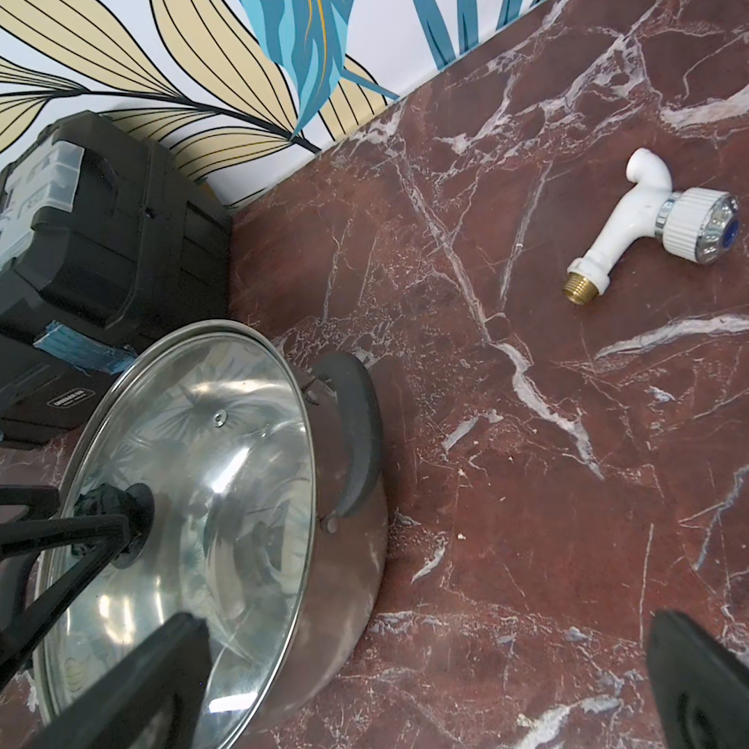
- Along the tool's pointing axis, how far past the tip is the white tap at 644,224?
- 24.4 cm.
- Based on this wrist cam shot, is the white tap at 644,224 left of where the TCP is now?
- Nope.
